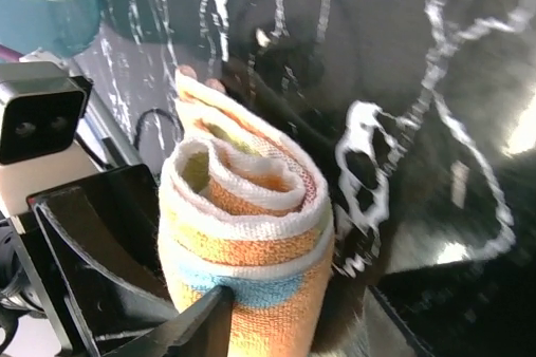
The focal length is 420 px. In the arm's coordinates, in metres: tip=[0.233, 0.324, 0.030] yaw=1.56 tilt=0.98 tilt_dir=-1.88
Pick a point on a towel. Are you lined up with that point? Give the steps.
Towel: pixel (247, 218)
Spot straight below the gripper: (297, 292)
Offset right in the picture ≈ -0.007 m
Offset up in the picture ≈ 0.034 m
Picture right, in the arm's axes = (cos(yaw), sin(yaw)) = (cos(1.56), sin(1.56)) = (0.011, 1.000)
Picture up, in the arm's axes = (-sin(yaw), cos(yaw)) = (-1.000, 0.011)
Move = offset right * picture right + offset up * picture up = -0.007 * (0.011, 1.000) + 0.034 * (-1.000, 0.011) = (-0.034, -0.007) m
Goal = tip + move = (0.233, 0.324) + (-0.034, -0.007) = (0.199, 0.317) m
Length of the move = sqrt((-0.034)^2 + (-0.007)^2) = 0.035 m
Lined up (within 0.02 m)? 0.035 >= 0.02, so no
